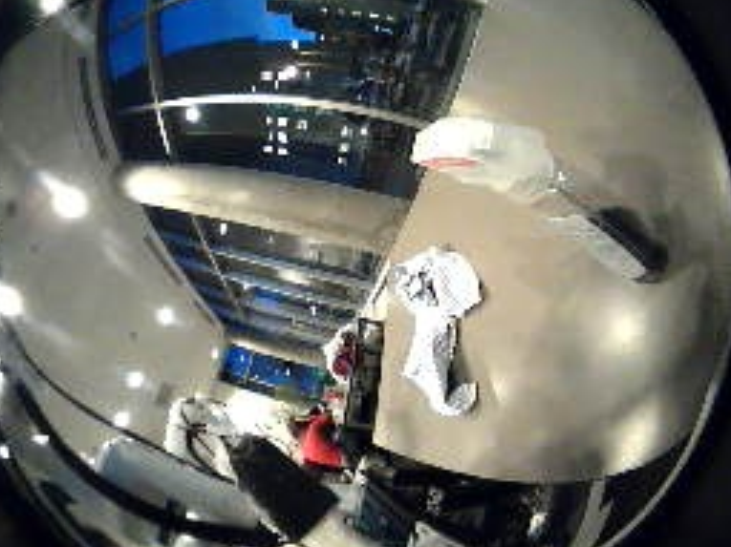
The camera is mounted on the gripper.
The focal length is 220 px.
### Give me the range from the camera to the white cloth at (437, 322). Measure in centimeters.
The estimated depth of the white cloth at (437, 322) from the camera is 47 centimeters.

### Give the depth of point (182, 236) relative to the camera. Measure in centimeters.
Seen from the camera, point (182, 236) lies at a depth of 342 centimeters.

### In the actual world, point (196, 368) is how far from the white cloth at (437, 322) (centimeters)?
The Euclidean distance from point (196, 368) to the white cloth at (437, 322) measures 621 centimeters.

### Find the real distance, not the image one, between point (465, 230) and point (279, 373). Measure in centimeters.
Point (465, 230) and point (279, 373) are 700 centimeters apart.

